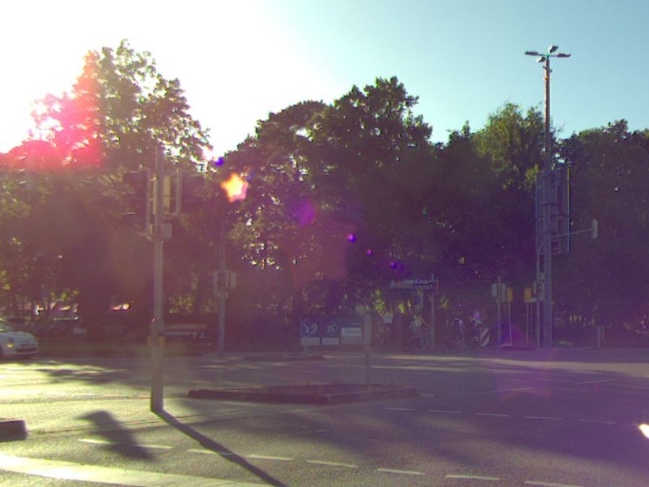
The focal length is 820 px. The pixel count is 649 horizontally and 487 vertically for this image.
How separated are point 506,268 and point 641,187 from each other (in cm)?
1613

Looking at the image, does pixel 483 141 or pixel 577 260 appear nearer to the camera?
pixel 577 260

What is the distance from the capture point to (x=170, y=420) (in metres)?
10.2

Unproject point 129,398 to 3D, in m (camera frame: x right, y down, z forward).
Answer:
(-2.84, 2.21, 12.59)

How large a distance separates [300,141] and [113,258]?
16.1 meters

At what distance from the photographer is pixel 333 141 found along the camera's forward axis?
200ft

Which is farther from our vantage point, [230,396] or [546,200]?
[546,200]

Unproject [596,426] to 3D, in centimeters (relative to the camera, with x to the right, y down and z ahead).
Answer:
(322, 208, 929)

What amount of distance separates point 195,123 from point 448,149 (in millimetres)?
16830

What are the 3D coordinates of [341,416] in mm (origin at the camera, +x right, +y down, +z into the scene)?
(230, 2093, 10282)

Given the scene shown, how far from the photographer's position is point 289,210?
52.1m

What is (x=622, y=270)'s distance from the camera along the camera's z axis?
62.1 meters

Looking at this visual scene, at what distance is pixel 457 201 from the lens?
54704 millimetres

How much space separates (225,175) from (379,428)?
58.8 meters

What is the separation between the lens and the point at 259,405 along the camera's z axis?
1163 centimetres

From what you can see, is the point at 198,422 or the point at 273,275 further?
the point at 273,275

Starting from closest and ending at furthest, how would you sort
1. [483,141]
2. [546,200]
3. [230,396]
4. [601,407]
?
[601,407], [230,396], [546,200], [483,141]

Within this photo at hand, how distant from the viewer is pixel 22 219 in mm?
50340

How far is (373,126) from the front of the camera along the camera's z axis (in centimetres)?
6585

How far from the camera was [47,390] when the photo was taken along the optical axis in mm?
14482

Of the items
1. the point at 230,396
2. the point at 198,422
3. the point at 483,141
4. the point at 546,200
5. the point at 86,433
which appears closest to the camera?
the point at 86,433

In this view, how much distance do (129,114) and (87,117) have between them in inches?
95.4

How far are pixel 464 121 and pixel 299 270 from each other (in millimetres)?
16773
